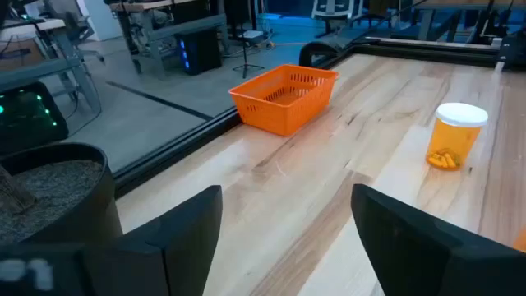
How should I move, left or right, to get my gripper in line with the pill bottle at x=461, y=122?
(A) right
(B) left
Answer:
(A) right
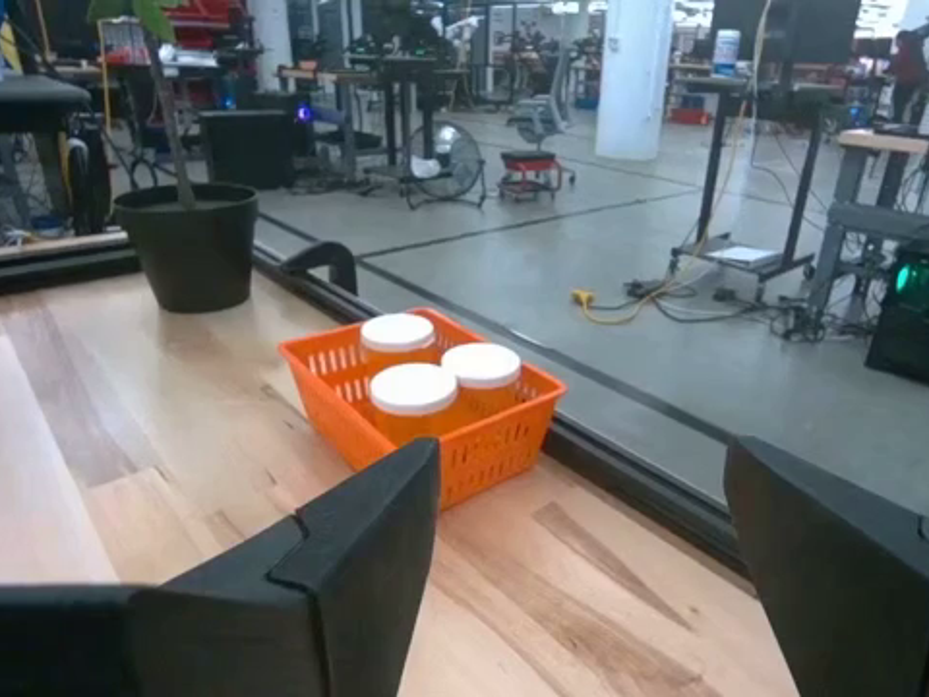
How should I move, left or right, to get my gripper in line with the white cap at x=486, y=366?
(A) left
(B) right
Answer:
(A) left
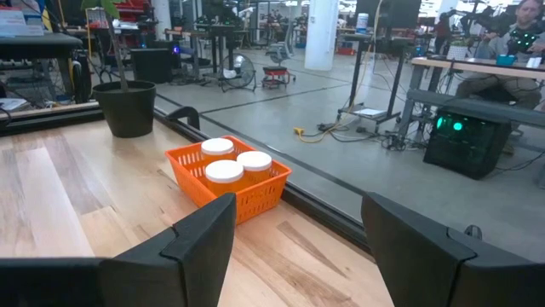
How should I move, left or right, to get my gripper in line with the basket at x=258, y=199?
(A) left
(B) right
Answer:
(A) left
